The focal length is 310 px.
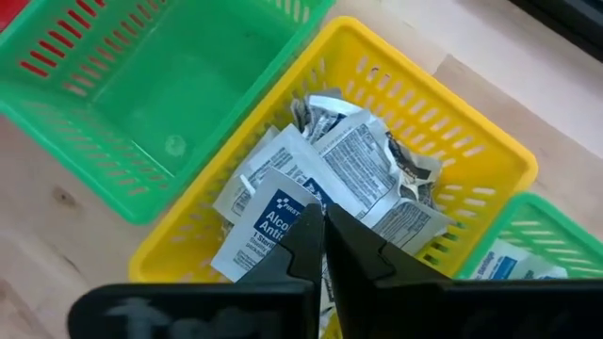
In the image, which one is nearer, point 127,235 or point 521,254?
point 521,254

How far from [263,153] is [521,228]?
0.130 meters

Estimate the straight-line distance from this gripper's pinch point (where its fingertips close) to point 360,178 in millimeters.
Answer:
38

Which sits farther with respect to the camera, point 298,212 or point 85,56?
point 85,56

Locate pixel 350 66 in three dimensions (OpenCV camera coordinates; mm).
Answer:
(26, -54, 161)

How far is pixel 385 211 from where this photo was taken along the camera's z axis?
0.476 feet

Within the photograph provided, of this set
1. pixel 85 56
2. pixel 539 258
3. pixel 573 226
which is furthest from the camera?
pixel 85 56

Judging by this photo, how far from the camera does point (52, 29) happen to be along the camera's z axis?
157mm

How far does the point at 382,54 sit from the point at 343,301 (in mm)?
110

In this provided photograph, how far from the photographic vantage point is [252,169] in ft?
0.455

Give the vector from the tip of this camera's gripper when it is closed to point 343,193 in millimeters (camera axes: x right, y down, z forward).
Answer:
(9, -8, 29)

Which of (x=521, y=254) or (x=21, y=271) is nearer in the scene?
(x=521, y=254)

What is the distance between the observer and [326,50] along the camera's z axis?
148 millimetres

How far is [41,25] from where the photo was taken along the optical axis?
0.498 feet

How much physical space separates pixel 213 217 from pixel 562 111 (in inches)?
8.98

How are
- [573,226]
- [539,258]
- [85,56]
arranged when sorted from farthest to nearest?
[85,56]
[539,258]
[573,226]

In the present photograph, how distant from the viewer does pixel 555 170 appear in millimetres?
193

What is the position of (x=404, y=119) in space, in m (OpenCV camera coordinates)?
(0.058, -0.028, 0.170)

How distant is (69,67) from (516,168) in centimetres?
24.0

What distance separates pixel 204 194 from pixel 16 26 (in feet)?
0.399

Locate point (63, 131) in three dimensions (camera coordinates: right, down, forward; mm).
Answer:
(-120, -19, 154)

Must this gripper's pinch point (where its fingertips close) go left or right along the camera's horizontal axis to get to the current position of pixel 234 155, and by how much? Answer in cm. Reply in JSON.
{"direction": "left", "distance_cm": 4.1}

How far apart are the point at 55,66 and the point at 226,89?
0.093 metres

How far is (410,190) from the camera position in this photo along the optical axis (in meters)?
0.148

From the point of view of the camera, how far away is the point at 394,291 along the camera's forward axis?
50 mm

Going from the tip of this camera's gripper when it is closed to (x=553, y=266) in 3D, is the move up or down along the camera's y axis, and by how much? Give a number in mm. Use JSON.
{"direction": "down", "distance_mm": 30}

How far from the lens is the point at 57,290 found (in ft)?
0.623
